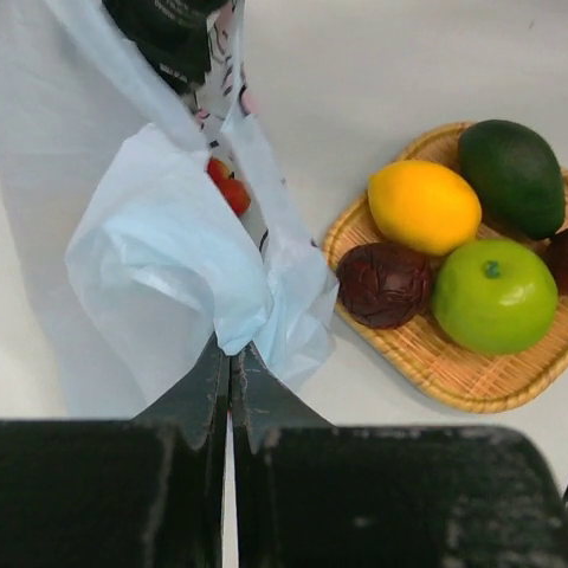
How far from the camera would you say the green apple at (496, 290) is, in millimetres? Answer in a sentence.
Along the camera's viewing axis, the green apple at (496, 290) is 299 mm out.
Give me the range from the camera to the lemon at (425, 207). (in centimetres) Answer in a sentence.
The distance between the lens and the lemon at (425, 207) is 32.8 cm.
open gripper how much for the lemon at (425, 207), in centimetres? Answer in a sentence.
The width of the lemon at (425, 207) is 8.4 cm.
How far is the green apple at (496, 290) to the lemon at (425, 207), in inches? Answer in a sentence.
The vector from the green apple at (496, 290) to the lemon at (425, 207) has a length of 2.9 in.
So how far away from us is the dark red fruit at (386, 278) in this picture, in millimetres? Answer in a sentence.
Looking through the camera, the dark red fruit at (386, 278) is about 323 mm away.
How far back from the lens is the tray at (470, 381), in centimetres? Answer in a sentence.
Seen from the camera, the tray at (470, 381) lies at a depth of 34.7 cm.
